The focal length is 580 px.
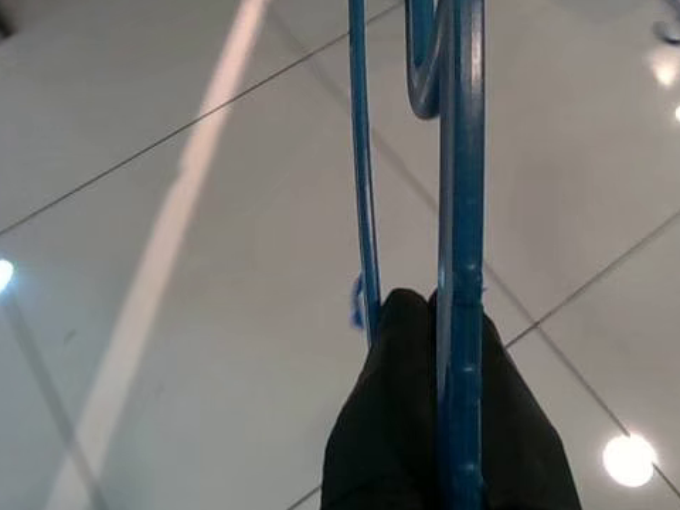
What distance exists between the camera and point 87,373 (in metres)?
0.733

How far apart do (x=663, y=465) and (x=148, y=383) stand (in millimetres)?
611

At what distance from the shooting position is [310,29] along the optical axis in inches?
35.24

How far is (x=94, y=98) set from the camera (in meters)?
0.878

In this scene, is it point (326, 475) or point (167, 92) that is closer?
point (326, 475)

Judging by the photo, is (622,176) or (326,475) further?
(622,176)

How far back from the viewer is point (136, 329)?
29.49 inches

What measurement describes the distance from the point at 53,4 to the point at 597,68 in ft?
2.855

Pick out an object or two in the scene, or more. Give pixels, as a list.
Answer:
- hanger [452,111]

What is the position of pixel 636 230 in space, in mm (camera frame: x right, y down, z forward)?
(398, -33, 736)

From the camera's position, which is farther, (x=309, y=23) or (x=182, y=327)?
(x=309, y=23)

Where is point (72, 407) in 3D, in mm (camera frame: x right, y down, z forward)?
(-319, 183, 719)

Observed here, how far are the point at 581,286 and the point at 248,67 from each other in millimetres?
579

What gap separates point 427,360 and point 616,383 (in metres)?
0.682

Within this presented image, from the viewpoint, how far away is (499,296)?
0.711 m

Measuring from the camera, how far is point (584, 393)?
2.166 feet

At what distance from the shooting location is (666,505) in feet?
1.990

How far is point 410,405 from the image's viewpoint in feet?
0.222
